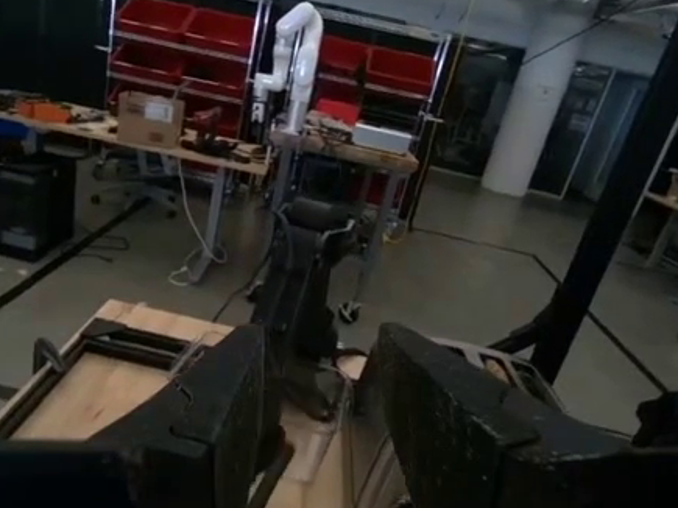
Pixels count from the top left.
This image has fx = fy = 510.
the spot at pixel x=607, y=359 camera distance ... 342 centimetres
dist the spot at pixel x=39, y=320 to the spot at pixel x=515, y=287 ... 345 centimetres
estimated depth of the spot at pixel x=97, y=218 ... 358 centimetres
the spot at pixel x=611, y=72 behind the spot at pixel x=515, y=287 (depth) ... 148 centimetres
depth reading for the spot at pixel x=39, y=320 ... 228 centimetres
